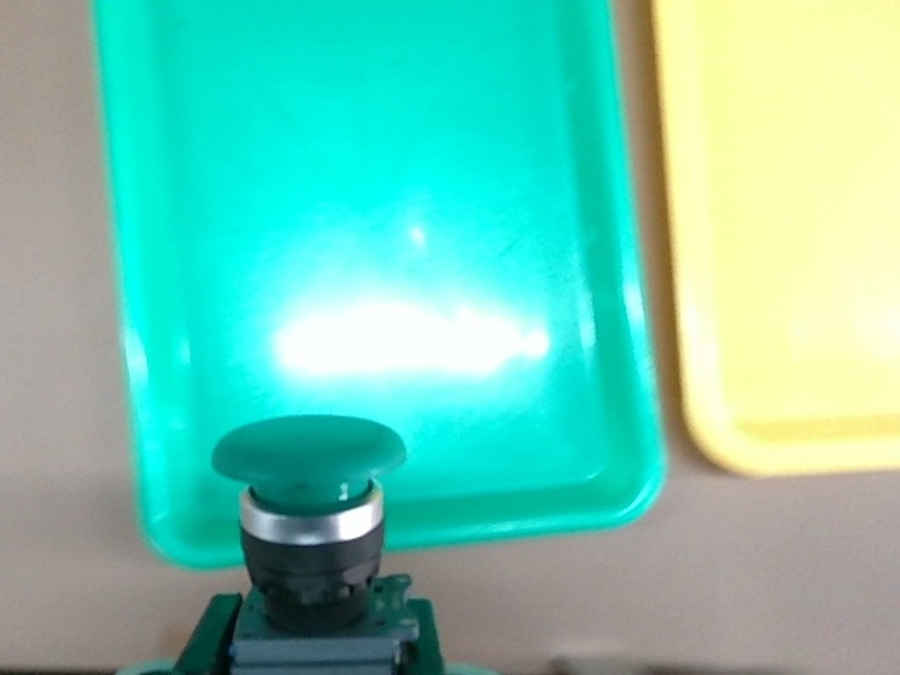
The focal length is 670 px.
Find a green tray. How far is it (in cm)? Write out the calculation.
Pixel: (373, 211)
Opposite edges: (119, 276), (633, 226)
Apparent size = sqrt((633 - 119)**2 + (276 - 226)**2) = 516 px
True size ~ 24.8 cm
Distance from the camera = focal length * true size / apparent size = 670 * 24.8 / 516 = 32.2 cm
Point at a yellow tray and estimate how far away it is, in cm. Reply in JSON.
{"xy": [788, 76], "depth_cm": 34.1}
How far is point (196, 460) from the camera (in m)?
0.34
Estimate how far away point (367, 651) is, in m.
0.13
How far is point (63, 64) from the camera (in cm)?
35.1
